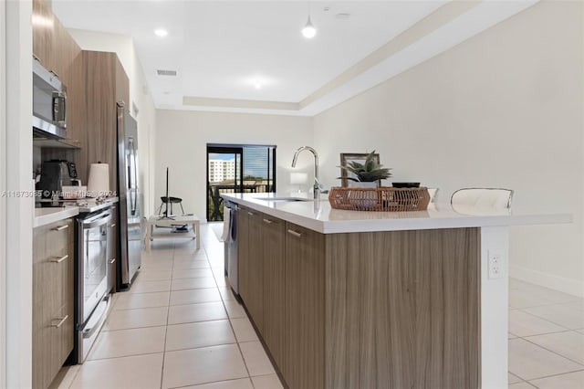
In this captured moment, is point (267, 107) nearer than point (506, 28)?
No

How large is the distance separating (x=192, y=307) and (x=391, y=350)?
78.9 inches

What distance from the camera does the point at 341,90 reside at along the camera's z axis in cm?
695

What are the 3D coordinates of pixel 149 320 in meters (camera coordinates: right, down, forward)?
(-1.02, 0.90, 2.59)

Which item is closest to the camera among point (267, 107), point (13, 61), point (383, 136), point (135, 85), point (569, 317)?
point (13, 61)

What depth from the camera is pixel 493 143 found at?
4039mm

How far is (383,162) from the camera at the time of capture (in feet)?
21.0

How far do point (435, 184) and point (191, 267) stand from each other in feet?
11.1

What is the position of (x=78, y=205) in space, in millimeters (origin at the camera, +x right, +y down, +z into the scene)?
(-1282, 63, 2180)

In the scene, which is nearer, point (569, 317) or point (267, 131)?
point (569, 317)

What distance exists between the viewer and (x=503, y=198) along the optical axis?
7.02ft

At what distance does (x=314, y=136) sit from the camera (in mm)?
9781

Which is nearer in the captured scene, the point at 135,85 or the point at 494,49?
the point at 494,49

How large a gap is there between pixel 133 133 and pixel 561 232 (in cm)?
430

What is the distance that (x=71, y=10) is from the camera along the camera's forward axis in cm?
375

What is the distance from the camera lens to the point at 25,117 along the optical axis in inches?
51.4

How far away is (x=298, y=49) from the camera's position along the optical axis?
5379mm

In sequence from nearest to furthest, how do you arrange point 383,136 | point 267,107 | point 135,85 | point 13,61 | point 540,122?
point 13,61 → point 540,122 → point 135,85 → point 383,136 → point 267,107

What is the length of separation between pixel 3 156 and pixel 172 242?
506 cm

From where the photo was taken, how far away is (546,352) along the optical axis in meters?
2.09

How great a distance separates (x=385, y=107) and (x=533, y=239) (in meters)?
3.37

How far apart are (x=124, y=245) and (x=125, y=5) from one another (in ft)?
7.93

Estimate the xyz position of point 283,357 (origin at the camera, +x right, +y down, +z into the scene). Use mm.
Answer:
(-40, 748, 1664)
